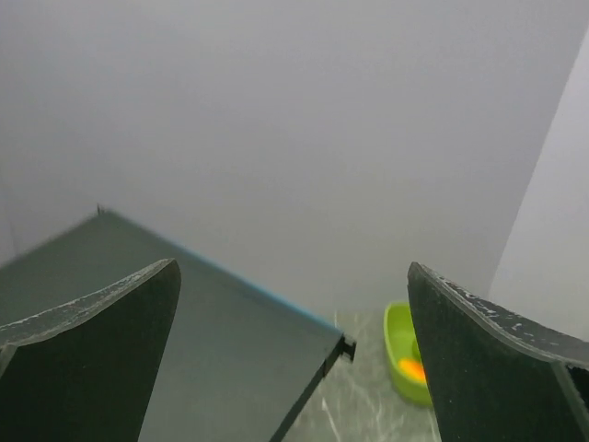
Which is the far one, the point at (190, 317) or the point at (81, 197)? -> the point at (81, 197)
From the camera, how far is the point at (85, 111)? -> 27.9 inches
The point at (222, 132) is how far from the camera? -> 30.9 inches
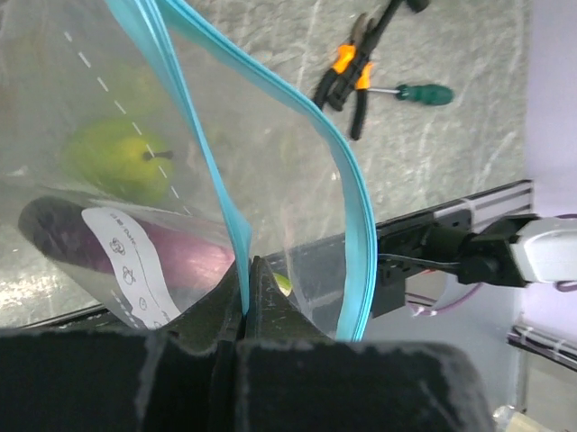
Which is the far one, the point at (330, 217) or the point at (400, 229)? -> the point at (400, 229)
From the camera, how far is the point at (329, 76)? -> 16.7 inches
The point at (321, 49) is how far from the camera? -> 16.8 inches
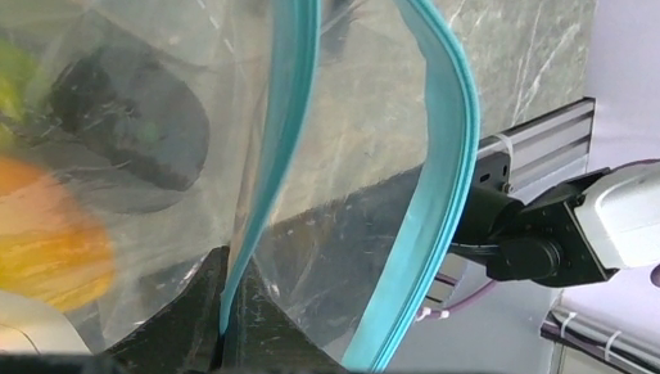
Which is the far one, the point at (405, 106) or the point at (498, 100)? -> the point at (498, 100)
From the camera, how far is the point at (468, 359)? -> 25.6 inches
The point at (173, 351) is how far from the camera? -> 3.1 inches
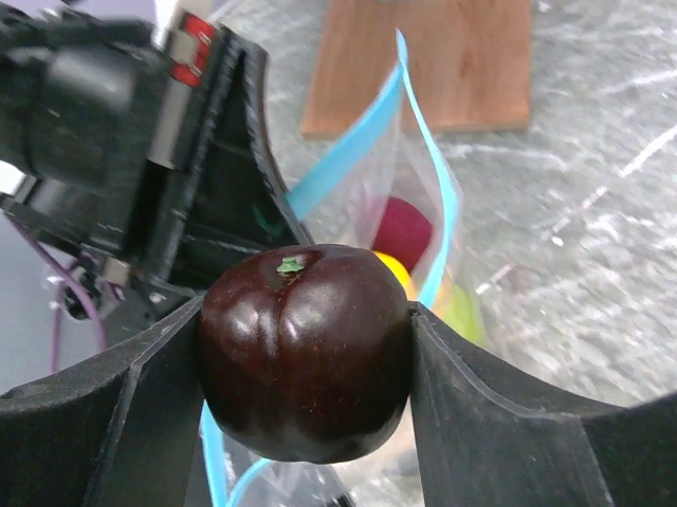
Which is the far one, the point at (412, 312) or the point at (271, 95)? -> the point at (271, 95)
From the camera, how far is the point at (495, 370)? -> 3.5 inches
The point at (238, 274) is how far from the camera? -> 4.9 inches
